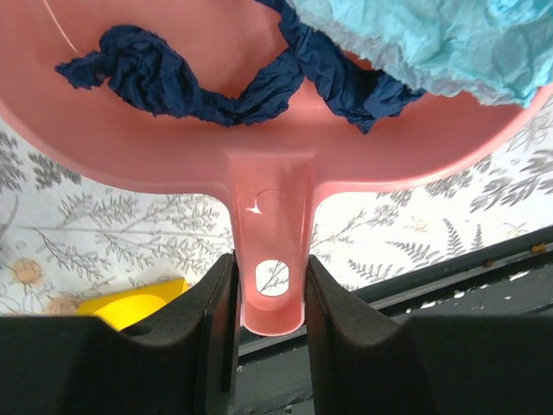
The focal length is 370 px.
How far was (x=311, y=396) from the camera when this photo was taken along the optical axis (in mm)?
323

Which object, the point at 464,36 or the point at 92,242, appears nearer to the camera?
the point at 464,36

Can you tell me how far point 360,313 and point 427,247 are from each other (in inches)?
8.04

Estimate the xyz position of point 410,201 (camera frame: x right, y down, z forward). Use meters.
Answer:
(0.091, -0.004, 0.250)

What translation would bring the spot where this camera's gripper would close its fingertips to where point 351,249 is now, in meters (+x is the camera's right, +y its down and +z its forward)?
(0.055, 0.009, 0.113)

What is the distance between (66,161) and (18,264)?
0.190m

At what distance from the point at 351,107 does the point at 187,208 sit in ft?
0.493

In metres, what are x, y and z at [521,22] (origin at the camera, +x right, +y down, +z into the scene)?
(0.049, -0.037, 0.074)

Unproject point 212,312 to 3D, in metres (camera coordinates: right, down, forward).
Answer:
(-0.015, 0.024, 0.084)

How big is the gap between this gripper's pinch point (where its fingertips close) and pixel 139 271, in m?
0.140

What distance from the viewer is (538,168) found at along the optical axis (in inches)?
9.78

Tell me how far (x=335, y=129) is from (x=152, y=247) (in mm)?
168

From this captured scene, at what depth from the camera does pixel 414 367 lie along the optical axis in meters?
0.035

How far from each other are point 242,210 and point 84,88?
0.061m

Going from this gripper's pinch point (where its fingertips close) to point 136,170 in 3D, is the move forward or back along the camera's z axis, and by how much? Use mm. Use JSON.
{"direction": "back", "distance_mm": 44}

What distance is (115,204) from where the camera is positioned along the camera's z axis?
0.756ft

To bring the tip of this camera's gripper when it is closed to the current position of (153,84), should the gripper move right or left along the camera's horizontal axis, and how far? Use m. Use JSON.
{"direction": "left", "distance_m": 0.037}

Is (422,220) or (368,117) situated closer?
(368,117)

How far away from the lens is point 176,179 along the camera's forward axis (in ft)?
0.345

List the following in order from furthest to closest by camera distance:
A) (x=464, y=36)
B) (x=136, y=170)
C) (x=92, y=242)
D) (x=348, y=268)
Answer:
(x=348, y=268)
(x=92, y=242)
(x=136, y=170)
(x=464, y=36)

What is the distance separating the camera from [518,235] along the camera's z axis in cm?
27.1

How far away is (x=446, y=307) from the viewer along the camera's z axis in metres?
0.294

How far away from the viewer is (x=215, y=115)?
0.397 feet

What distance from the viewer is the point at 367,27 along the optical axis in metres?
0.083

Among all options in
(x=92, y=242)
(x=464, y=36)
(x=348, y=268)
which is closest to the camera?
(x=464, y=36)

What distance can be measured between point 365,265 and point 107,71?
21.1cm

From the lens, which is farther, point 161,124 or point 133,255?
point 133,255
